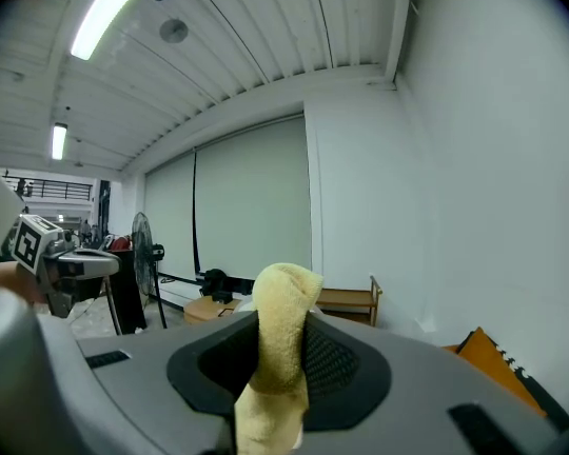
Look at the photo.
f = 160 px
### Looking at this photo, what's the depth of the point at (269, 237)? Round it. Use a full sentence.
The point at (269, 237) is at a depth of 1.79 meters.

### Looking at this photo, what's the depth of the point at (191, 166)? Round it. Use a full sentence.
The point at (191, 166) is at a depth of 2.29 meters.

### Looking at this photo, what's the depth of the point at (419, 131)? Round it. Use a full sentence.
The point at (419, 131) is at a depth of 1.04 meters.

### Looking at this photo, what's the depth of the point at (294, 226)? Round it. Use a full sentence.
The point at (294, 226) is at a depth of 1.68 meters.

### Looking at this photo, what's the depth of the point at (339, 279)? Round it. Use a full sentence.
The point at (339, 279) is at a depth of 1.35 meters.

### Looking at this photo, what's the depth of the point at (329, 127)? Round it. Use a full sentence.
The point at (329, 127) is at a depth of 1.39 meters.

